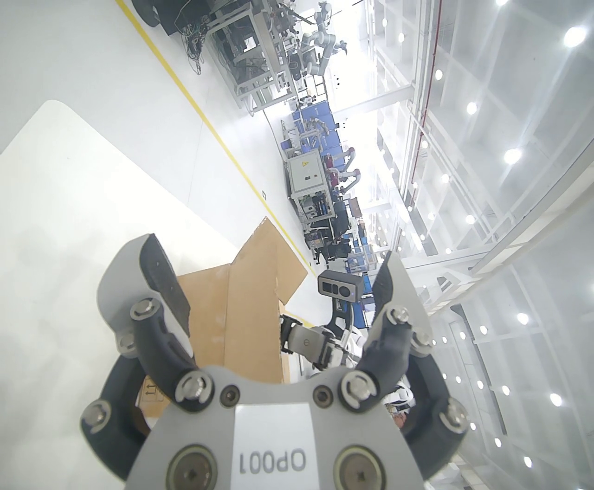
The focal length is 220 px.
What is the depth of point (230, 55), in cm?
321.2
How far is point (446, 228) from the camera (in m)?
5.845
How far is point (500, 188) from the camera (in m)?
3.796
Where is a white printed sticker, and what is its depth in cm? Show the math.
Location: (275, 454)
Endpoints: (233, 446), (315, 446)
Size in the image = 315 − 233 = 82 px
Real size ≈ 1.9 cm
Distance = focal length × real size / size in the image = 220 × 1.9 / 82 = 5.1 cm
